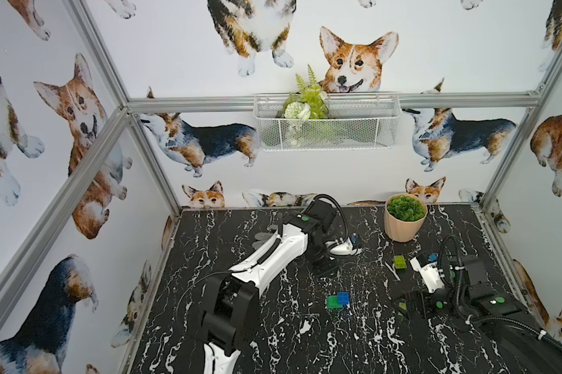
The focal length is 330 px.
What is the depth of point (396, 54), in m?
0.875
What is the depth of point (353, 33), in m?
0.839
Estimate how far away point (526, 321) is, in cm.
55.3
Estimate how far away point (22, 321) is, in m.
0.607
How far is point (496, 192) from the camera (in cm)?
120.7
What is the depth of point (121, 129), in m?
0.902
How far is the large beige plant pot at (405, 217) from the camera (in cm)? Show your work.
Opposite edges: (384, 217), (426, 217)
Actual size ~ 13.6 cm
Apparent size = 426 - 384 = 42 px
Depth = focal length * actual size / apparent size = 330 * 13.6 / 42 = 106.9 cm
